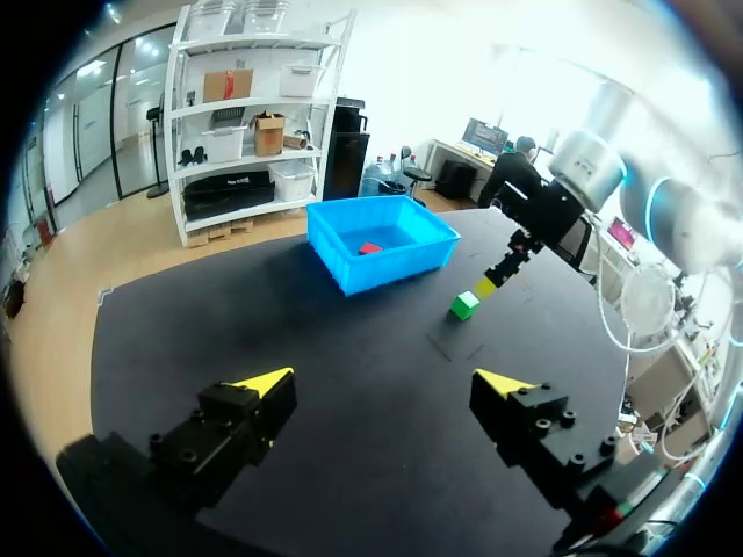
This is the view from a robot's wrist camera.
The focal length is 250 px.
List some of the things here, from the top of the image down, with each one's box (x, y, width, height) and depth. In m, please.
brown cardboard box: [251, 111, 33, 44], 1.109 m
computer monitor: [462, 118, 45, 37], 2.201 m
white desk: [424, 139, 72, 63], 2.524 m
white metal shelf: [174, 145, 149, 34], 1.184 m
clear plastic storage box: [268, 160, 47, 41], 1.520 m
black bag: [183, 171, 92, 48], 1.255 m
white metal shelf: [185, 195, 131, 37], 1.582 m
blue plastic bin: [306, 196, 154, 100], 0.500 m
green cube: [450, 291, 29, 29], 0.350 m

